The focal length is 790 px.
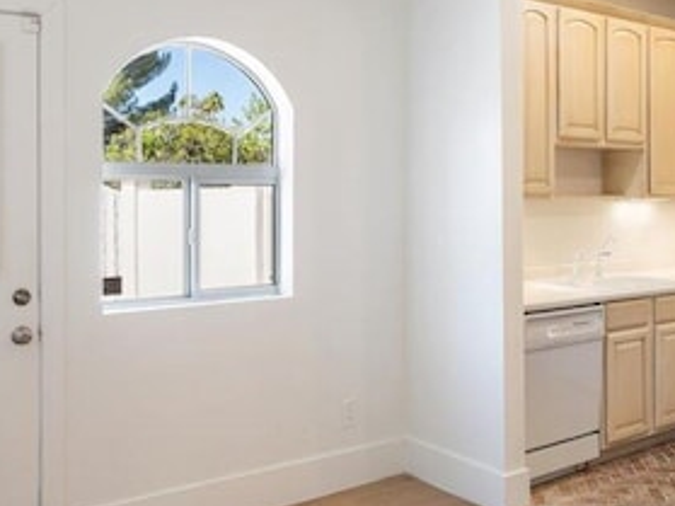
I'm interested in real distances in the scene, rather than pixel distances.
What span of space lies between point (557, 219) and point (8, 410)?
3.36 m

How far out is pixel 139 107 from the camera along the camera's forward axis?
11.5ft

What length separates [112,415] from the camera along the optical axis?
11.1 ft

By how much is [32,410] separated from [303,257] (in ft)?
4.41

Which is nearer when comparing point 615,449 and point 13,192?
point 13,192

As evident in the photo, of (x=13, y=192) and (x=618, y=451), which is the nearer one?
(x=13, y=192)

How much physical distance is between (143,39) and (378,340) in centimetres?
188

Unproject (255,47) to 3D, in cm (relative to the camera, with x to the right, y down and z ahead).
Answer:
(-38, -96, 362)

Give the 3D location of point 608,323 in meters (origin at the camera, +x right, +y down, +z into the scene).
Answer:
(1.47, 0.37, 4.25)

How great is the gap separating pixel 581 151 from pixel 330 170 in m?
2.01

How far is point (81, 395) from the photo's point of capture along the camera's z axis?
330 centimetres

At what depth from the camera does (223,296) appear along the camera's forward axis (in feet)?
12.3

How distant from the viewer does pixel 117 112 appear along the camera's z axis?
11.3 ft

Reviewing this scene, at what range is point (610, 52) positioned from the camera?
456cm

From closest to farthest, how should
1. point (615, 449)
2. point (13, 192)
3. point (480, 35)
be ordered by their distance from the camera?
1. point (13, 192)
2. point (480, 35)
3. point (615, 449)

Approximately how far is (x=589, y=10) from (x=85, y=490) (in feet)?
11.7

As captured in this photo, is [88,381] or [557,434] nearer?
[88,381]

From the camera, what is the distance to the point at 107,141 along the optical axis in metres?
3.43

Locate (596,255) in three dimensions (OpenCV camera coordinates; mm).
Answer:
(1723, 9, 5179)

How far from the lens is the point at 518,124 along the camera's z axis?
144 inches

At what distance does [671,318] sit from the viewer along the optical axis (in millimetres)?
4572

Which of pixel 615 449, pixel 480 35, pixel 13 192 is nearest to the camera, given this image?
pixel 13 192

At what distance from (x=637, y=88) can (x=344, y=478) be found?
2.90 metres
